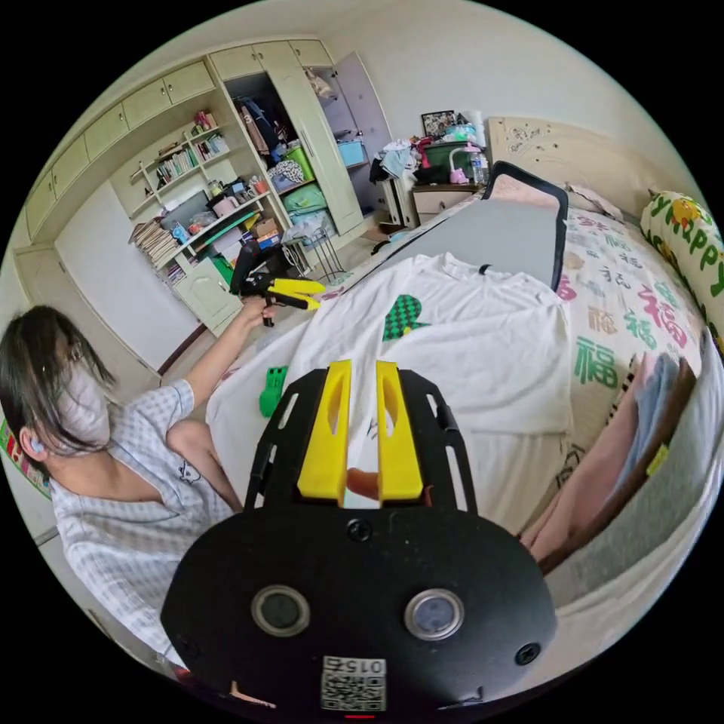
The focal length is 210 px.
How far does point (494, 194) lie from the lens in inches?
32.70

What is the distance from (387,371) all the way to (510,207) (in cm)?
119.9

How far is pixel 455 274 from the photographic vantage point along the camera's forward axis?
1.443ft

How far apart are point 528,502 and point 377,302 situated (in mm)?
438

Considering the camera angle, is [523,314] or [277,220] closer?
[523,314]

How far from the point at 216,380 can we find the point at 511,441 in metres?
0.61

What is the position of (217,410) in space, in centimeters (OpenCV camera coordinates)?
(-32.1, 9.7, 40.0)

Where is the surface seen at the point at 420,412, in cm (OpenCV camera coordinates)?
(2.4, 1.9, 8.5)

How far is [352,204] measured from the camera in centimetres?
191.9

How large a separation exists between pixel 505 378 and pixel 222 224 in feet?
7.36

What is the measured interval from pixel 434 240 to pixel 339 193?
1850 mm

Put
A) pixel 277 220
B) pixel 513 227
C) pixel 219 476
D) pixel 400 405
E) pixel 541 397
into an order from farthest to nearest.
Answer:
pixel 277 220 > pixel 513 227 > pixel 219 476 > pixel 541 397 > pixel 400 405

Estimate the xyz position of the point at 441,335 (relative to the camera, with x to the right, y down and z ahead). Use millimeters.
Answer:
(130, -52, 337)

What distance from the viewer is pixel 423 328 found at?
0.35 metres

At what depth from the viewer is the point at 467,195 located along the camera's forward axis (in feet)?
3.56

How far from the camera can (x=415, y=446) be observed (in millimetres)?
73

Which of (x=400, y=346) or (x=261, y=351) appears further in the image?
(x=261, y=351)

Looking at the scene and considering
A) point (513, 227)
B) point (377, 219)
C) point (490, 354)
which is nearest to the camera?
point (490, 354)

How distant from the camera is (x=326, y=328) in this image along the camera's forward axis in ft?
1.46

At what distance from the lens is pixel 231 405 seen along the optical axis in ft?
1.29

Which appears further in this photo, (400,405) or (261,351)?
(261,351)

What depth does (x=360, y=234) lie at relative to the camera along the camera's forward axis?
2206 mm

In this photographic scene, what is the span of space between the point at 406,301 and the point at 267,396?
329 millimetres
